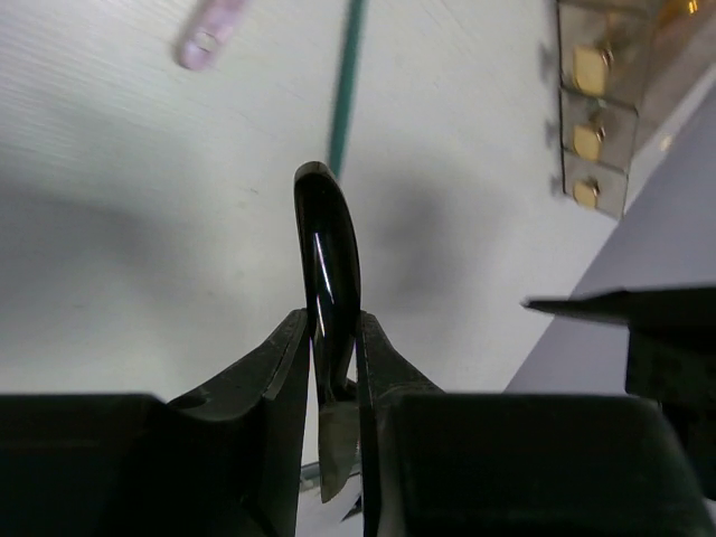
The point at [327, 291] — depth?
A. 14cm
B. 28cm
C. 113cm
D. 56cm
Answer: A
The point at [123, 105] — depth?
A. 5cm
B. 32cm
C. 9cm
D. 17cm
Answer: D
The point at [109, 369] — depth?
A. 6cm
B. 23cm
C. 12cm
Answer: B
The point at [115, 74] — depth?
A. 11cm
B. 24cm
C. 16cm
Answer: C
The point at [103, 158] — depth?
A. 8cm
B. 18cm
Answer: B
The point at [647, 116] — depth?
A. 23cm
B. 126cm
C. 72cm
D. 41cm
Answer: D
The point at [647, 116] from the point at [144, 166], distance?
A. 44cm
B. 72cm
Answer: A
